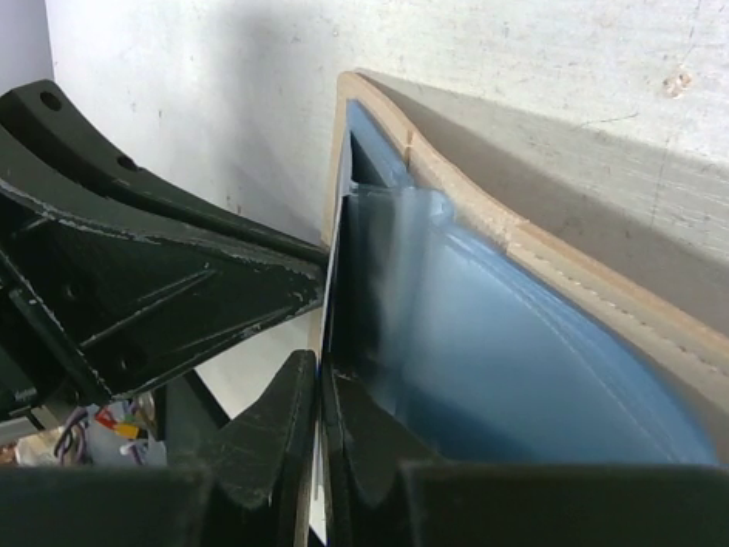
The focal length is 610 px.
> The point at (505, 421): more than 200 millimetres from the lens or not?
No.
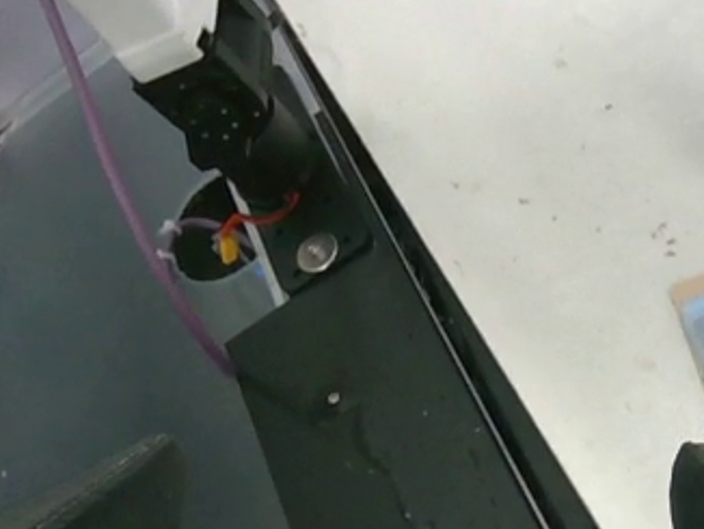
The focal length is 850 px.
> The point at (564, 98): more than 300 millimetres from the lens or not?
Yes.
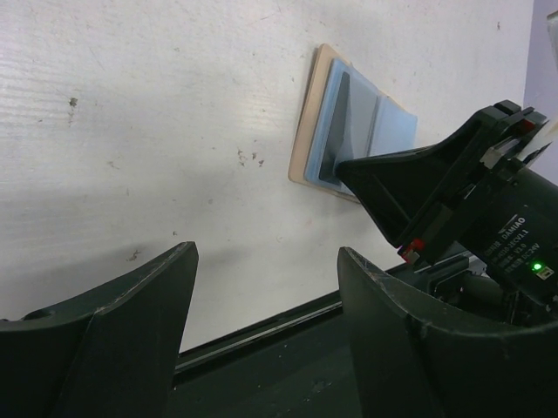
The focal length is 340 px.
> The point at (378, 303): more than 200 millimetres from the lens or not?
No.
